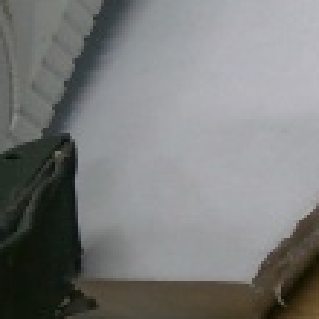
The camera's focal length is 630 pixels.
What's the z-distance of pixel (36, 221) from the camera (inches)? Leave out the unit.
3.2
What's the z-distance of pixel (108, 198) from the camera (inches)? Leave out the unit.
4.7
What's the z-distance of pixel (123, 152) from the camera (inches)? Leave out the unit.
4.9
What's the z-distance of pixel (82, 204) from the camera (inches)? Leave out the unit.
4.7
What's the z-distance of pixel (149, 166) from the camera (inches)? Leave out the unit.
4.7
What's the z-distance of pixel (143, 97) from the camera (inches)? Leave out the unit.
5.2
